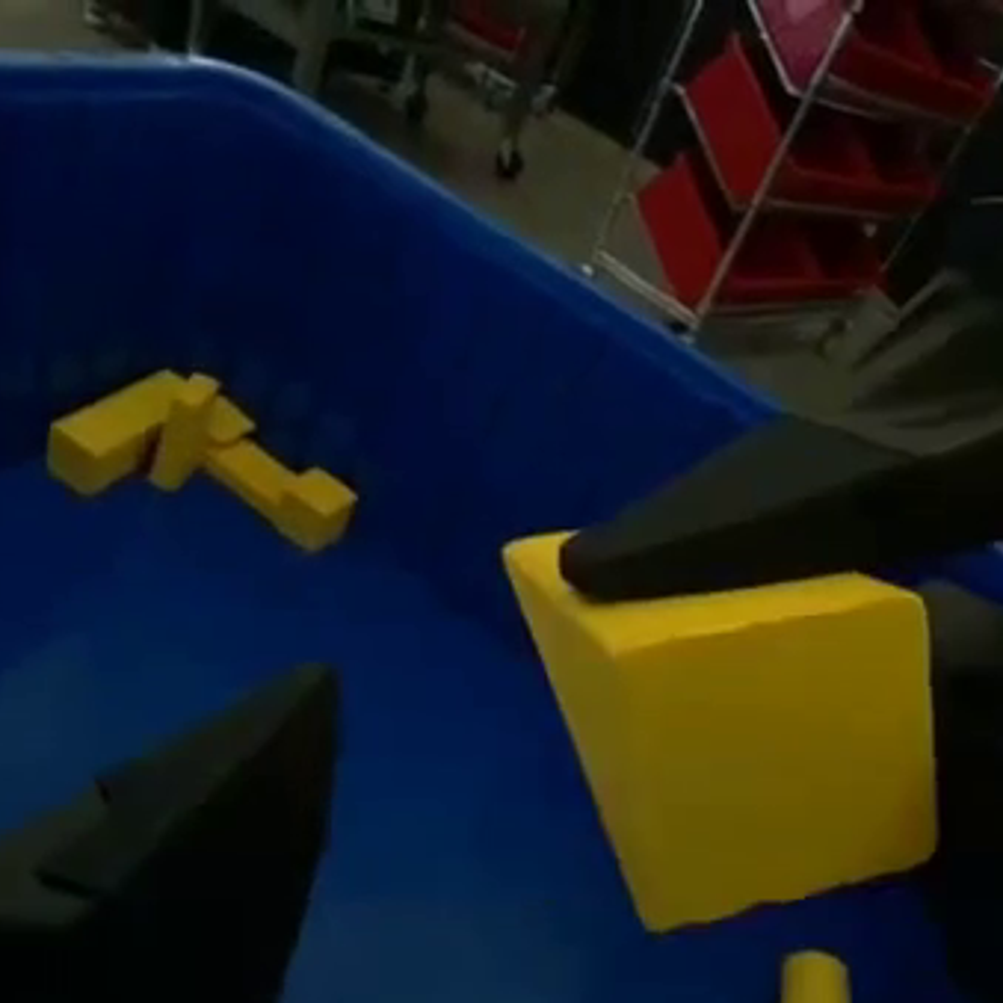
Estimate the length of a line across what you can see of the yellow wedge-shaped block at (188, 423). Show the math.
Actual size ≈ 6.3 cm
Endpoints: (170, 488), (202, 377)
Size in the image = √((202 - 170)² + (488 - 377)²) = 116 px
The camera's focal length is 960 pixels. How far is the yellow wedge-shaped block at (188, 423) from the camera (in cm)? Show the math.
Depth = focal length × actual size / size in the image = 960 × 6.3 / 116 = 52.1 cm
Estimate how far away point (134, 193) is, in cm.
46.3
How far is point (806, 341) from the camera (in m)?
3.494
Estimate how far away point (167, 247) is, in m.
0.499
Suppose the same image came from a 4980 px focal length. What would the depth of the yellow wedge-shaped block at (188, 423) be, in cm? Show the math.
Depth = focal length × actual size / size in the image = 4980 × 6.3 / 116 = 270.5 cm
